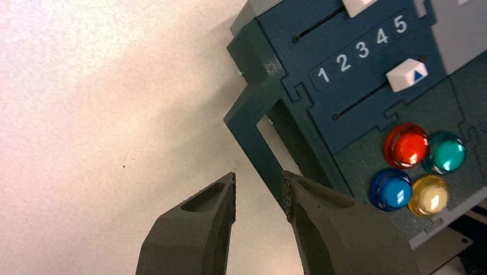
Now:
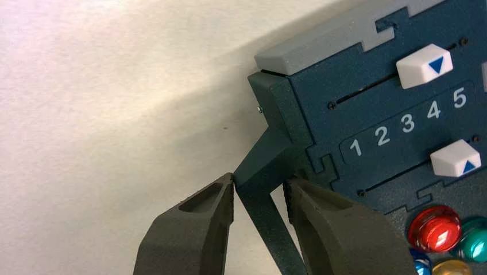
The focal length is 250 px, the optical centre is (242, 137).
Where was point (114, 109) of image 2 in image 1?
[13, 172]
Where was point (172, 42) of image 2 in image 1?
[51, 106]
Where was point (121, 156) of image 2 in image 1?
[31, 212]
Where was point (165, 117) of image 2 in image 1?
[63, 170]
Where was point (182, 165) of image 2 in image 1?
[91, 208]
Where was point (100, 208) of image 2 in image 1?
[21, 264]
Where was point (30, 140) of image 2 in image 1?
out of view
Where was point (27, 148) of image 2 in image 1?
out of view
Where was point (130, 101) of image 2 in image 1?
[26, 163]
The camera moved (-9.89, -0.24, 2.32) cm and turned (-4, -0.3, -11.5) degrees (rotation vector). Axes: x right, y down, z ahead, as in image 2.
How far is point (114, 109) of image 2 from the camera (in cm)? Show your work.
Same point in image 1: (13, 172)
Lens distortion: small
With the camera's turn undone = (13, 172) rotated by (4, 0.3, 11.5) degrees = (15, 109)
Disparity in x = 15 - 114 = -99 px
Pixels from centre = 15 - 242 = -227 px
Depth = (focal length × move right - pixels from centre × move ahead) / disparity = (250 × (-9.89) - (-227) × 2.32) / (-99) = (-2472.5 - (-526.64)) / (-99) = -1945.86 / (-99) = 19.7 cm
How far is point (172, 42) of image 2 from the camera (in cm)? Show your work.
Same point in image 1: (51, 106)
Lens distortion: small
With the camera's turn undone = (51, 106) rotated by (4, 0.3, 11.5) degrees = (62, 50)
Disparity in x = 62 - 172 = -110 px
Pixels from centre = 62 - 242 = -180 px
Depth = (focal length × move right - pixels from centre × move ahead) / disparity = (250 × (-9.89) - (-180) × 2.32) / (-110) = (-2472.5 - (-417.6)) / (-110) = -2054.9 / (-110) = 18.7 cm
